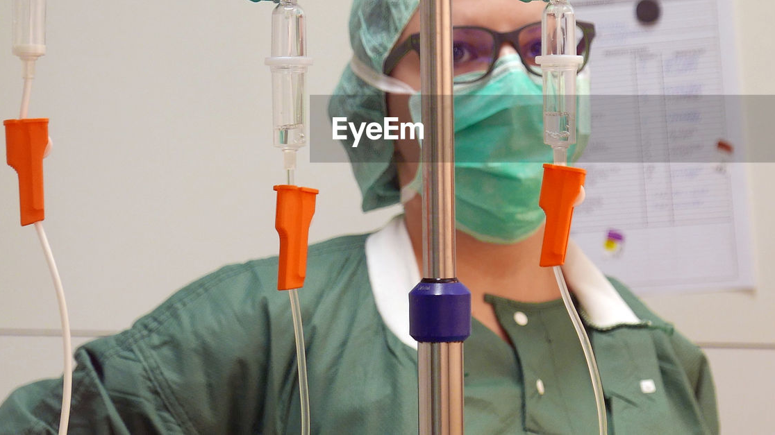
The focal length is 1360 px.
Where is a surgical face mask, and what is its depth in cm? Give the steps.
Pixel: (497, 150)
Opposite edges: (497, 62), (501, 243)
Size in the image = √((501 − 497)² + (243 − 62)²) = 181 px
Real size ≈ 14.1 cm
Distance from the camera = focal length × real size / size in the image = 1360 × 14.1 / 181 = 105.9 cm
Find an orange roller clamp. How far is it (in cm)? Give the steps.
Pixel: (28, 164)
Opposite edges: (26, 119), (32, 223)
Size in the image = √((32 − 26)² + (223 − 119)²) = 104 px
Real size ≈ 5.3 cm
Distance from the camera = focal length × real size / size in the image = 1360 × 5.3 / 104 = 69.3 cm
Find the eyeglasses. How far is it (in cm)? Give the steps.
Pixel: (488, 48)
Opposite edges: (385, 59), (593, 37)
Size in the image = √((593 − 385)² + (59 − 37)²) = 209 px
Real size ≈ 16.4 cm
Distance from the camera = focal length × real size / size in the image = 1360 × 16.4 / 209 = 106.7 cm
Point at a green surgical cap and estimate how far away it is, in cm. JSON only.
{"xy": [385, 31], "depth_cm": 108.5}
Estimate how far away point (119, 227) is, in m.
1.134
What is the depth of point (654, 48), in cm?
116.4
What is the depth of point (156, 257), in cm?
113.9
